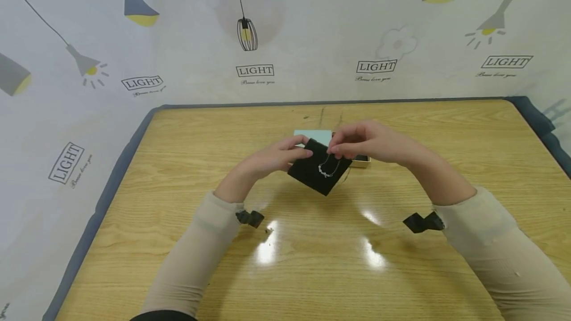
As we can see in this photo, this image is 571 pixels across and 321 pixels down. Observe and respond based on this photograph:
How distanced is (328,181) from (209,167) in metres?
0.301

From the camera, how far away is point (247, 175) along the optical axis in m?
0.341

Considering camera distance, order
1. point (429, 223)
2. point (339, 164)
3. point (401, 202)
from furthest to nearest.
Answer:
point (401, 202) → point (339, 164) → point (429, 223)

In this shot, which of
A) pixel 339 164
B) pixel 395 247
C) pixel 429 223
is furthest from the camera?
pixel 395 247

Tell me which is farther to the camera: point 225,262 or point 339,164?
point 225,262

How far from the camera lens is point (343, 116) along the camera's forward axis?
0.605m

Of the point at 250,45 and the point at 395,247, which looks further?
the point at 250,45

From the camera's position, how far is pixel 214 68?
54.8cm

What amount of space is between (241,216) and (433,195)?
0.908ft

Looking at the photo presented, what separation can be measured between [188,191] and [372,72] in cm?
54.0

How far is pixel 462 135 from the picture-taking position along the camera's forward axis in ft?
1.774

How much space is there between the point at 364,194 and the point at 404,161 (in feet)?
0.648

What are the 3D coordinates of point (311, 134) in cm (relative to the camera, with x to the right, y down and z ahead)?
(6.3, -6.8, 52.2)

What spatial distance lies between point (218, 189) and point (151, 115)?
0.460m

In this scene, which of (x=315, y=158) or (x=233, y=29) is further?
(x=233, y=29)

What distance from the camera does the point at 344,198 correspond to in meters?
0.477

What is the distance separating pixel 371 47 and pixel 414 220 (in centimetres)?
41.4

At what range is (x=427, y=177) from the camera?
0.296 metres

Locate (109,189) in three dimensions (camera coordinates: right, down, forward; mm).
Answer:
(-407, 74, 520)

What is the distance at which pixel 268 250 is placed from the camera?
428 millimetres

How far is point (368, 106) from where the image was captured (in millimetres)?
617

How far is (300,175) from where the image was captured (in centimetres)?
39.6

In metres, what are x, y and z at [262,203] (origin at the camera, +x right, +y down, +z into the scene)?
(-0.049, 0.104, 0.487)
